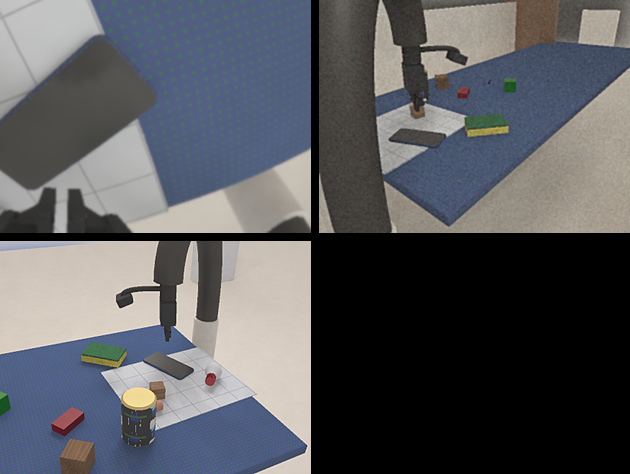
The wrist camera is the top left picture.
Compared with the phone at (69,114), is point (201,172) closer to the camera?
No.
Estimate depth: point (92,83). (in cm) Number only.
19.5
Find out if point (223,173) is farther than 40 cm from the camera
No.
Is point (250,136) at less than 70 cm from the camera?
Yes.
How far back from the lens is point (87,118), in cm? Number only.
20.8
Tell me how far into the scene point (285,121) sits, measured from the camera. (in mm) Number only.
276
